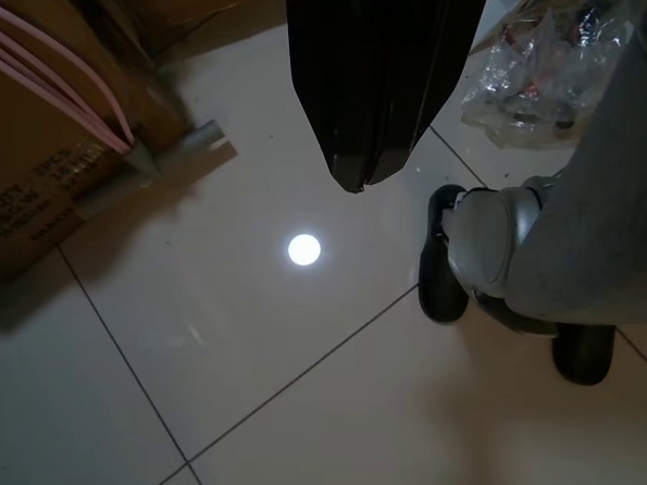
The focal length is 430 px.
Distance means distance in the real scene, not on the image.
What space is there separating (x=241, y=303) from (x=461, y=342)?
304mm

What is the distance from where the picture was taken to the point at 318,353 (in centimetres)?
58.6

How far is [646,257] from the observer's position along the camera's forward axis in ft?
0.597

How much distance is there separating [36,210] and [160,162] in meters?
0.154

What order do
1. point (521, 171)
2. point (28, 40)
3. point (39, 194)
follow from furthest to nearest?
1. point (521, 171)
2. point (39, 194)
3. point (28, 40)

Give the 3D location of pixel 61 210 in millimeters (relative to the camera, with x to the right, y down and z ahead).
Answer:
(-332, -41, 540)

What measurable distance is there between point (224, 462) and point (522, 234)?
0.493 metres

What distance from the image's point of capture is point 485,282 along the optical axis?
314mm

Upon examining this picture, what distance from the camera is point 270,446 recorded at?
1.868 ft

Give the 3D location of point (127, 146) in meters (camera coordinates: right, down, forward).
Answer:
(-0.219, -0.108, 0.479)

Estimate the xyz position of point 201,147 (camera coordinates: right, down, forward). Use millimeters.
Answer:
(-165, -129, 583)

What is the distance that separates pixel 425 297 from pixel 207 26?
0.525 m

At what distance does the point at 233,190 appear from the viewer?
0.623 metres

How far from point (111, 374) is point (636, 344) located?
2.351 feet

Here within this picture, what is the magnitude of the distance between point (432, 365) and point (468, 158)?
0.294 metres

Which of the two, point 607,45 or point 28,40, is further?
point 607,45

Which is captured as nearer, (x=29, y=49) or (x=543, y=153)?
(x=29, y=49)

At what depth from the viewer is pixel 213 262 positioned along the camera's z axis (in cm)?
61.0

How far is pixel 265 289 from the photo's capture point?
0.602 m

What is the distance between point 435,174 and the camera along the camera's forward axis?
0.600 m

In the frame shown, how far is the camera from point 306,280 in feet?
1.979

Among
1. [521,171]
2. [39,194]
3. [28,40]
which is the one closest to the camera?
[28,40]
